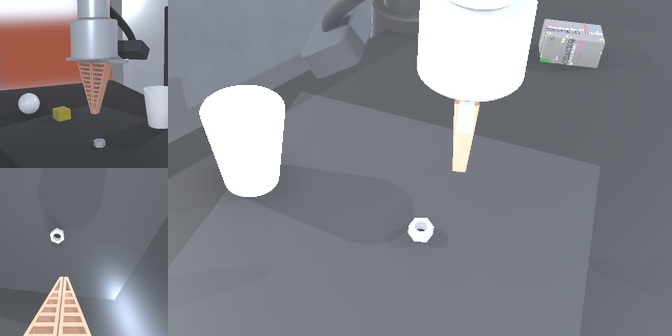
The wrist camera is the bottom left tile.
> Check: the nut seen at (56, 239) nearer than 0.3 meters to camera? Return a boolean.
true
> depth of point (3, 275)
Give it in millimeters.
207 millimeters
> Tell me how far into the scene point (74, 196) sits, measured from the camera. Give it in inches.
5.7 inches
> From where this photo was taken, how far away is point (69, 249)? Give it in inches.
7.4 inches
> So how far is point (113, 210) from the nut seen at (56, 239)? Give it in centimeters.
9.5 centimeters
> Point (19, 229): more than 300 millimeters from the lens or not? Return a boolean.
false
